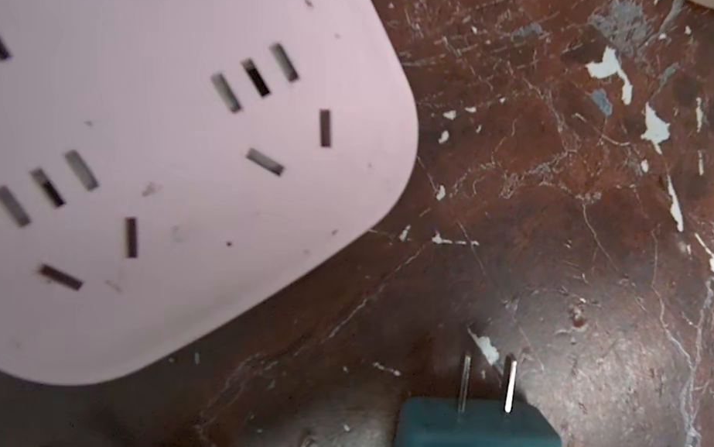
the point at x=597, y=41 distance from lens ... 14.6cm
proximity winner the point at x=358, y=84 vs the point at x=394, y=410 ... the point at x=358, y=84
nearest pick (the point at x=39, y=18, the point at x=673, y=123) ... the point at x=39, y=18
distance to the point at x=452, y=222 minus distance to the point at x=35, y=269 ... 2.9cm
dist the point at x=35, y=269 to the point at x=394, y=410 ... 8.5cm
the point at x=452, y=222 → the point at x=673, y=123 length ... 7.8cm
